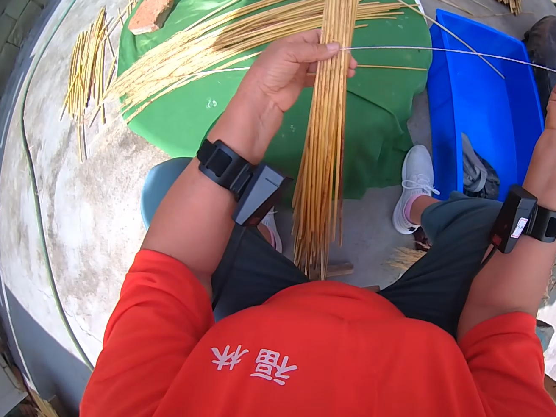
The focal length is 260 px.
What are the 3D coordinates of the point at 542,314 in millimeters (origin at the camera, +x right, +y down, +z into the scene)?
(1105, 475, 603)

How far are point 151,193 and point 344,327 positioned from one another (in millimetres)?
274

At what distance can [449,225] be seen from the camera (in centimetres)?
34.7

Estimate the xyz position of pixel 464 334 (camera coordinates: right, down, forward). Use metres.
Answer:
(0.219, 0.157, 0.229)

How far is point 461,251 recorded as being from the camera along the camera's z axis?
28.5cm

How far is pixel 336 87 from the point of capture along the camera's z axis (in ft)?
0.871

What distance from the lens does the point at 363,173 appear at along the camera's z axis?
2.151 ft

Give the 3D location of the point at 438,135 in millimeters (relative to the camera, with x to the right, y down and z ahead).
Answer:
(463, -222, 638)

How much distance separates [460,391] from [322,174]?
300 mm

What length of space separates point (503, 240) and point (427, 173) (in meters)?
0.496

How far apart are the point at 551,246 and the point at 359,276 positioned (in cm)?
59.8

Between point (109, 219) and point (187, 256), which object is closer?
point (187, 256)

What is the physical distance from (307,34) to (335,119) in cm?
11.0

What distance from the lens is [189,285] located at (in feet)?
0.797

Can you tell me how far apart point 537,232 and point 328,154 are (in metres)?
0.269

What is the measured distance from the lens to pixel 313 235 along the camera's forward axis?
41.3 cm

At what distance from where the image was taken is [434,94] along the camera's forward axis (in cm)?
64.3

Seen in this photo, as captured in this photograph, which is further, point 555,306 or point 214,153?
point 555,306

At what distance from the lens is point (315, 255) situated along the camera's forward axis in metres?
0.450

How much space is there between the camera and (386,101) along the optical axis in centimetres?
49.9

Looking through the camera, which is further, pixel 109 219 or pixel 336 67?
pixel 109 219
